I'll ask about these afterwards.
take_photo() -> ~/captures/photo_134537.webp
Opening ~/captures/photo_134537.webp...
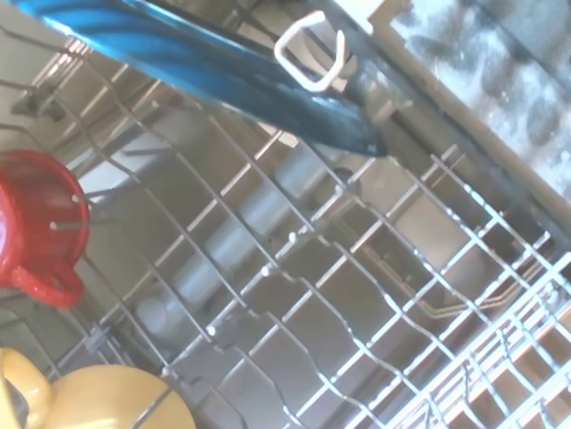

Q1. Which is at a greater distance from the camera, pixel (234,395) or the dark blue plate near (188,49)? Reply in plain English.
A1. Between pixel (234,395) and the dark blue plate near (188,49), the more distant from the lens is pixel (234,395).

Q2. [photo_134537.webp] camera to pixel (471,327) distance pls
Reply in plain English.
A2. Pixel (471,327) appears at a camera distance of 53 centimetres.

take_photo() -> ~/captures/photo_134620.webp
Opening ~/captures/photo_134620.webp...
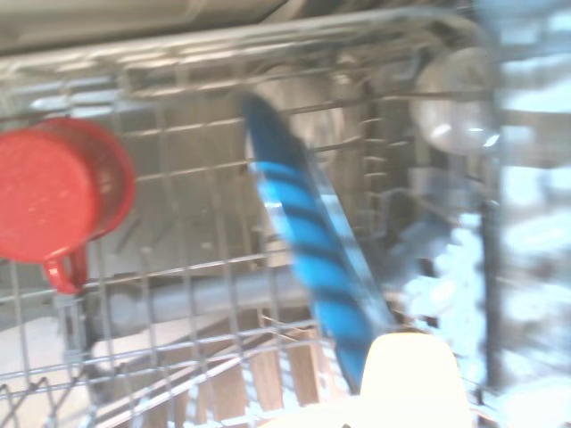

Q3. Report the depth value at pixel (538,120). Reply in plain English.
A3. Pixel (538,120) has a depth from the camera of 22 centimetres.

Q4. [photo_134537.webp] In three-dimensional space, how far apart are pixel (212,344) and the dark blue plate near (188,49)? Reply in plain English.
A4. The Euclidean distance from pixel (212,344) to the dark blue plate near (188,49) measures 25 centimetres.

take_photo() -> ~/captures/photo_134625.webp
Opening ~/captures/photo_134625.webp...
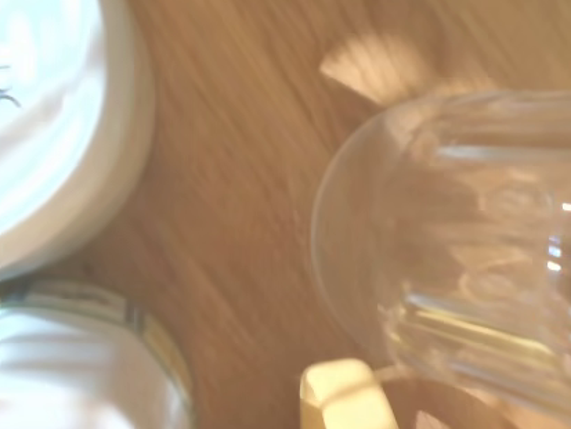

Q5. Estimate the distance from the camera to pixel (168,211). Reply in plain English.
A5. Along the camera's viewing axis, pixel (168,211) is 24 centimetres out.

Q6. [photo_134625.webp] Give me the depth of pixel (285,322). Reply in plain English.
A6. Pixel (285,322) sits 25 centimetres from the camera.

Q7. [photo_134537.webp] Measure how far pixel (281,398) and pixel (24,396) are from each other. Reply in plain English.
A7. Pixel (24,396) lies at a distance from pixel (281,398) of about 17 centimetres.

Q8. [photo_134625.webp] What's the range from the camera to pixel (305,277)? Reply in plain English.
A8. The distance from the camera to pixel (305,277) is 24 centimetres.

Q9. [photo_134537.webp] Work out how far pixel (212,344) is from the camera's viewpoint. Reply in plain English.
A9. From the lens, pixel (212,344) is about 58 centimetres away.

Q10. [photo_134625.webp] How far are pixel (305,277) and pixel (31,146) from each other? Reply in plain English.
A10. Pixel (305,277) and pixel (31,146) sit about 11 centimetres from each other.

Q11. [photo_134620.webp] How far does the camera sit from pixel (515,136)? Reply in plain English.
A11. Measured from the camera, pixel (515,136) is 22 centimetres away.

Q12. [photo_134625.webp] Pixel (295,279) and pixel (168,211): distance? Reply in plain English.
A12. The 3D distance between pixel (295,279) and pixel (168,211) comes to 4 centimetres.

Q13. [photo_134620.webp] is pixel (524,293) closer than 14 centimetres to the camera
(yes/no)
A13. no

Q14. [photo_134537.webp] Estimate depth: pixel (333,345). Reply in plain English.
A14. The distance from the camera to pixel (333,345) comes out to 57 centimetres.

